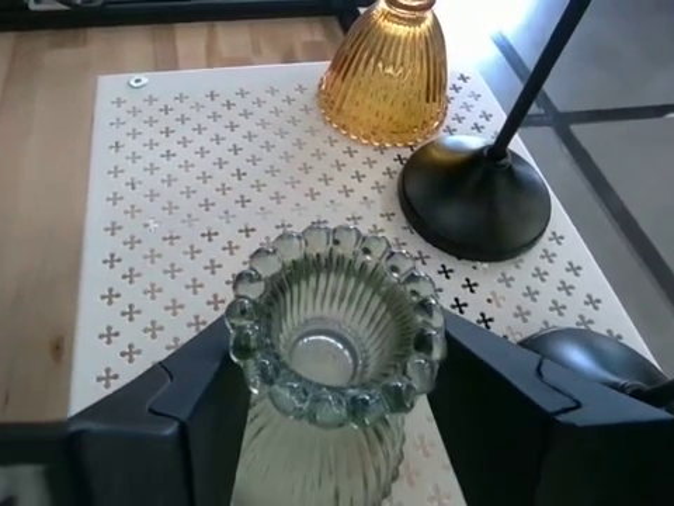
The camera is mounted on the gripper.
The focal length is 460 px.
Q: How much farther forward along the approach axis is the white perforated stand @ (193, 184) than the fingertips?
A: Close to 4.3 inches.
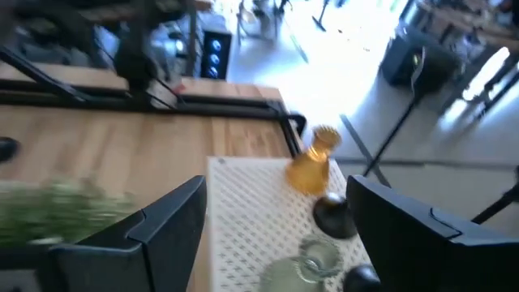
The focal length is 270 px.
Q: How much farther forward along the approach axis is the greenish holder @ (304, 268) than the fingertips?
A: Close to 3.0 inches.
